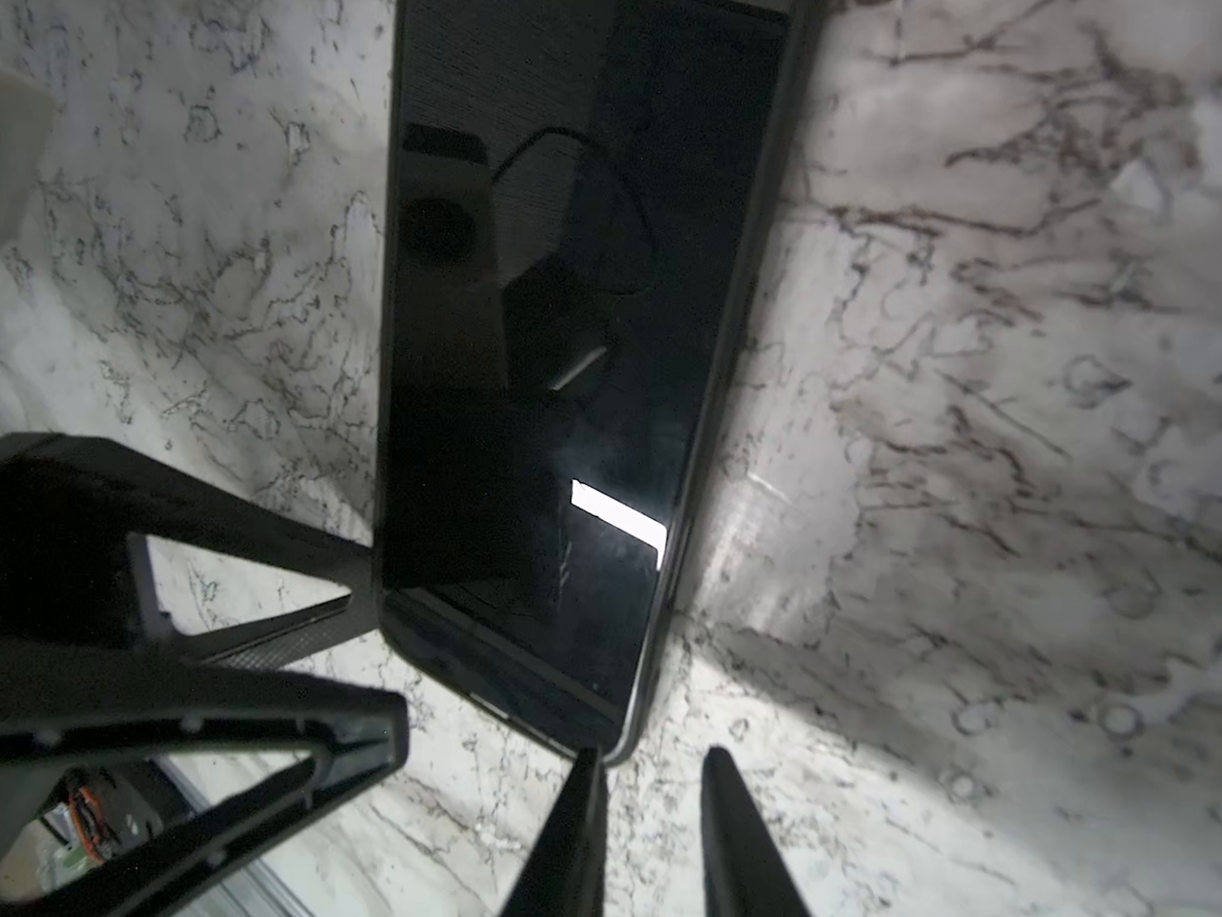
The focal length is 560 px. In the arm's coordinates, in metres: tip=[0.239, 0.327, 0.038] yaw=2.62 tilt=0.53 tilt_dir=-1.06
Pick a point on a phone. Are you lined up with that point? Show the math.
Phone: pixel (592, 113)
Spot straight below the gripper: (704, 697)
Error right in the image ≈ -0.018 m
Error up in the image ≈ 0.105 m
Image right, in the arm's axes = (cos(yaw), sin(yaw)) = (cos(2.62), sin(2.62)) = (-0.867, 0.498)
Image up, in the arm's axes = (-sin(yaw), cos(yaw)) = (-0.498, -0.867)
Move = error right × image right + error up × image up = -0.018 × (-0.867, 0.498) + 0.105 × (-0.498, -0.867) = (-0.037, -0.100) m
New position = tip + move = (0.239, 0.327) + (-0.037, -0.100) = (0.202, 0.227) m
Length of the move = √((-0.037)² + (-0.100)²) = 0.107 m
Lined up (within 0.02 m)? 0.107 ≥ 0.02, so no
